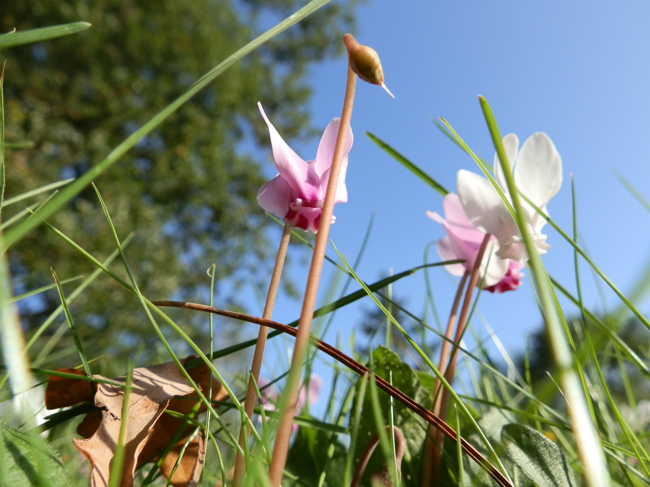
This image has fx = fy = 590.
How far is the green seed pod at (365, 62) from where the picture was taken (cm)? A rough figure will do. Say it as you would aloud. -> Nine centimetres.
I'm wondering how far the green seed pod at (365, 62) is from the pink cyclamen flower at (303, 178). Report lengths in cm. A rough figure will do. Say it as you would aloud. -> Three centimetres.
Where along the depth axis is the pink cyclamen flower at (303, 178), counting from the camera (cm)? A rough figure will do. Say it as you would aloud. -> Eleven centimetres.
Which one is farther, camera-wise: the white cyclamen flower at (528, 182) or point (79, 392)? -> The white cyclamen flower at (528, 182).
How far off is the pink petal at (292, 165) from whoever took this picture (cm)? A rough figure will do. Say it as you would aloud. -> Eleven centimetres.
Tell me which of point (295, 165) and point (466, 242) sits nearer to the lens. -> Point (295, 165).
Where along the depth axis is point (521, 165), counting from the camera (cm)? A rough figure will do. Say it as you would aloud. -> Fourteen centimetres.
